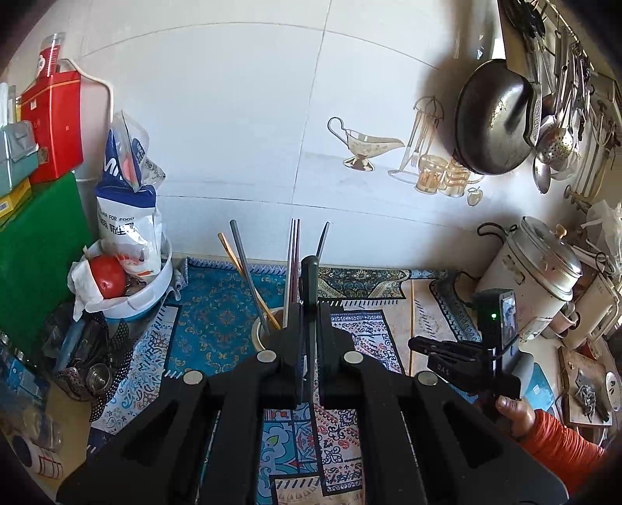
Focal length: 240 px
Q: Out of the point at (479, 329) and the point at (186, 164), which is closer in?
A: The point at (479, 329).
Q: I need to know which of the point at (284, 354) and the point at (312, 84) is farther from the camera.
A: The point at (312, 84).
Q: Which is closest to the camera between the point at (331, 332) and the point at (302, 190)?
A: The point at (331, 332).
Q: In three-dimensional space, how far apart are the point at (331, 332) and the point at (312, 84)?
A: 33.5 centimetres.
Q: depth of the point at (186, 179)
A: 35.5 centimetres.
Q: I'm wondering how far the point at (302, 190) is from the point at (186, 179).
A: 20.2 centimetres.
